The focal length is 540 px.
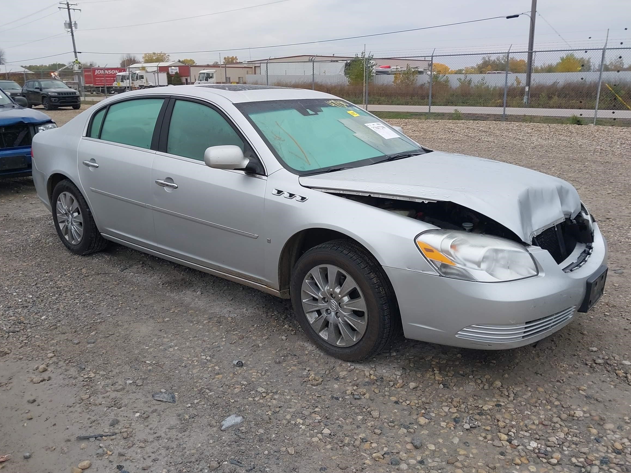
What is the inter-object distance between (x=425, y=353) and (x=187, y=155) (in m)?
2.24

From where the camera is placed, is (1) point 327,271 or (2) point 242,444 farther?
(1) point 327,271

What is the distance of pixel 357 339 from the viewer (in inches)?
127

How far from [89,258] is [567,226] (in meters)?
4.26

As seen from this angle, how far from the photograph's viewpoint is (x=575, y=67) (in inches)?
778

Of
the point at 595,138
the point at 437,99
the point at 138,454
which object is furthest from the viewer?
the point at 437,99

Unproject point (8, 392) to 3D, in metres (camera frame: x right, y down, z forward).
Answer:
(-1.79, 0.91, 3.13)

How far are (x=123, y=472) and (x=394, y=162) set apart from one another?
2.59 m

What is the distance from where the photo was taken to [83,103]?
32361 millimetres

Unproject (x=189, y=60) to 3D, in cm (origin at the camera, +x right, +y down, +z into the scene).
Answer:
(-1725, -2397, 7295)

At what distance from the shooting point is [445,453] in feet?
8.42

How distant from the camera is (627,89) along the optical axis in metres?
16.2

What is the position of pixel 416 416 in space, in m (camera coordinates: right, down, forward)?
(0.54, 0.95, 2.85)

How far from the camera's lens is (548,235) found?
3258mm

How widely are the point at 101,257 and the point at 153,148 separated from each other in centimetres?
159

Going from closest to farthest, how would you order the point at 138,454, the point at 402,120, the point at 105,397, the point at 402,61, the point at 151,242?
the point at 138,454
the point at 105,397
the point at 151,242
the point at 402,120
the point at 402,61

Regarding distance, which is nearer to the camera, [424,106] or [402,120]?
[402,120]

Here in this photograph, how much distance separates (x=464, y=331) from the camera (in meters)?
2.86

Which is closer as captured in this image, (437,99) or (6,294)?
(6,294)

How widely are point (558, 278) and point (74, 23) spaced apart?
206 feet

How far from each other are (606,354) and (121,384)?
2967mm

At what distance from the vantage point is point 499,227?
3097mm

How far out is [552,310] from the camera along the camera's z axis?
2898mm
